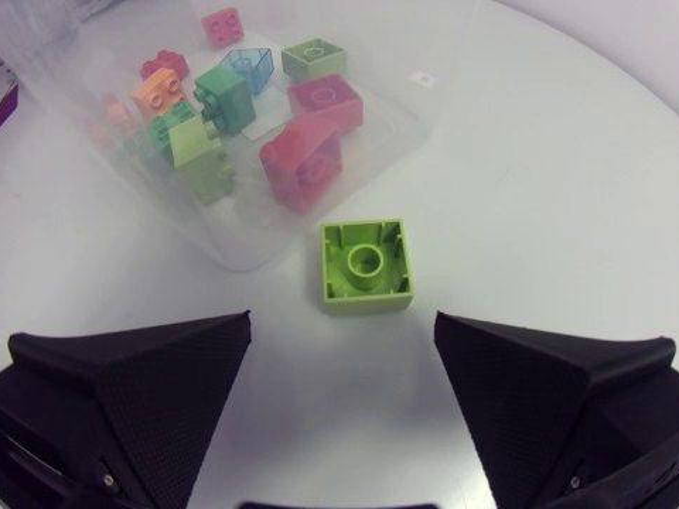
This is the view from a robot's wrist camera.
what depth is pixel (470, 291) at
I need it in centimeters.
In camera coordinates, pixel (470, 291) has a depth of 13.1 centimeters.
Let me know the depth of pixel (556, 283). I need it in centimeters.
In camera coordinates, pixel (556, 283) has a depth of 12.9 centimeters.
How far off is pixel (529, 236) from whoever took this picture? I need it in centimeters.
The image puts pixel (529, 236) at a depth of 14.0 centimeters.
